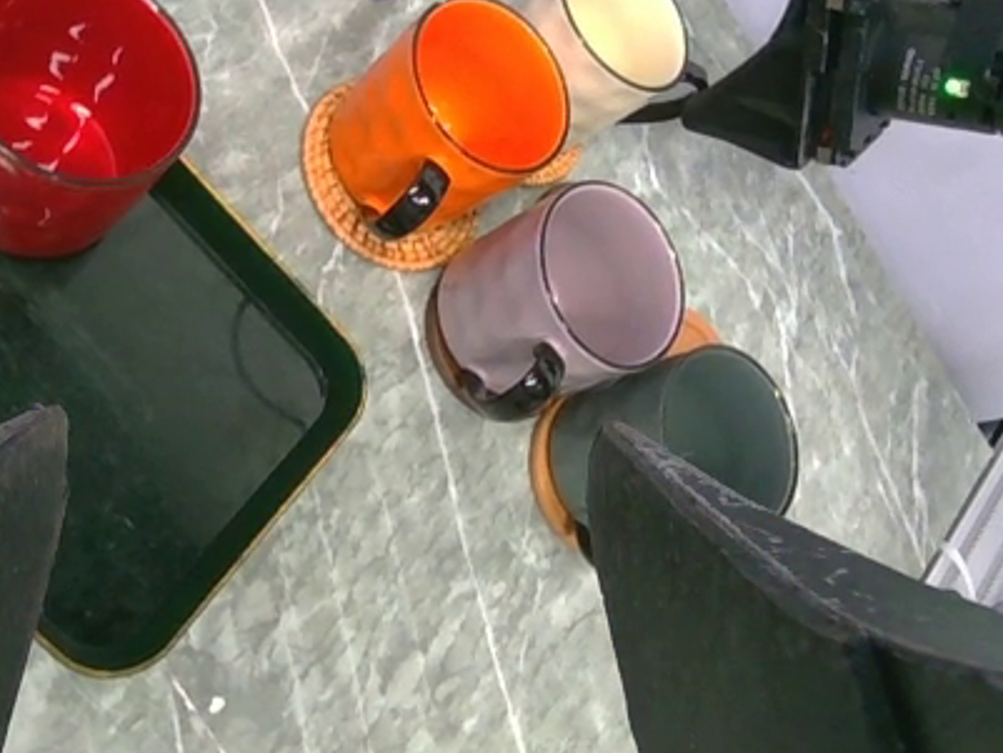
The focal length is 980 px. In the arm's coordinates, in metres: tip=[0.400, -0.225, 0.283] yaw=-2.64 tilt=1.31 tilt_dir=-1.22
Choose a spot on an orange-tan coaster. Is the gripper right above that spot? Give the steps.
Orange-tan coaster: pixel (326, 193)
Spot straight below the gripper: (2, 598)
Gap right in the image ≈ 0.123 m
Gap up in the image ≈ 0.201 m
Image right, in the arm's axes = (cos(yaw), sin(yaw)) = (cos(-2.64), sin(-2.64)) = (-0.877, -0.481)
Image up, in the arm's axes = (-sin(yaw), cos(yaw)) = (0.481, -0.877)
Move = gap right × image right + gap up × image up = 0.123 × (-0.877, -0.481) + 0.201 × (0.481, -0.877) = (-0.011, -0.235) m
New position = tip + move = (0.400, -0.225) + (-0.011, -0.235) = (0.389, -0.460) m
Distance to move = √((-0.011)² + (-0.235)²) = 0.235 m
Lined up (within 0.02 m)? 0.235 ≥ 0.02, so no
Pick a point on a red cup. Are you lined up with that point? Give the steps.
Red cup: pixel (63, 103)
Spot straight below the gripper: (2, 598)
Gap right in the image ≈ -0.009 m (as if seen from straight overhead; perspective puts the point's pixel right of the landing spot)
Gap up in the image ≈ 0.198 m
Image right, in the arm's axes = (cos(yaw), sin(yaw)) = (cos(-2.64), sin(-2.64)) = (-0.877, -0.481)
Image up, in the arm's axes = (-sin(yaw), cos(yaw)) = (0.481, -0.877)
Move = gap right × image right + gap up × image up = -0.009 × (-0.877, -0.481) + 0.198 × (0.481, -0.877) = (0.103, -0.169) m
New position = tip + move = (0.400, -0.225) + (0.103, -0.169) = (0.503, -0.394) m
Distance to move = √(0.103² + (-0.169)²) = 0.198 m
Lined up (within 0.02 m)? 0.198 ≥ 0.02, so no
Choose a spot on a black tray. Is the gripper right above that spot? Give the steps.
Black tray: pixel (203, 381)
Spot straight below the gripper: (2, 598)
Gap right in the image ≈ 0.070 m
Gap up in the image ≈ 0.096 m
Image right, in the arm's axes = (cos(yaw), sin(yaw)) = (cos(-2.64), sin(-2.64)) = (-0.877, -0.481)
Image up, in the arm's axes = (-sin(yaw), cos(yaw)) = (0.481, -0.877)
Move = gap right × image right + gap up × image up = 0.070 × (-0.877, -0.481) + 0.096 × (0.481, -0.877) = (-0.015, -0.118) m
New position = tip + move = (0.400, -0.225) + (-0.015, -0.118) = (0.385, -0.343) m
Distance to move = √((-0.015)² + (-0.118)²) = 0.119 m
Lined up (within 0.02 m)? 0.119 ≥ 0.02, so no
